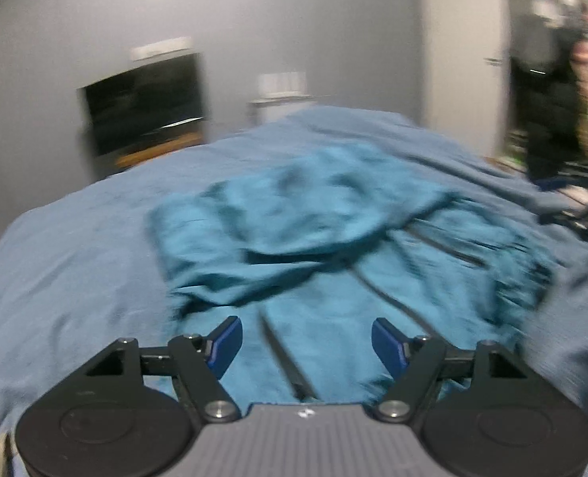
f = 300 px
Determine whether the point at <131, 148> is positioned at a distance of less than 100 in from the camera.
Yes

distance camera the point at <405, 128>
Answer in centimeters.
93.4 cm

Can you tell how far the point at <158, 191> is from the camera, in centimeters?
71.1 cm

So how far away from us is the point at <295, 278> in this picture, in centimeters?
42.6 cm

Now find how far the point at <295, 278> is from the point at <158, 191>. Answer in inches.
19.3 in

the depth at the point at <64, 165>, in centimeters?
154.2 cm

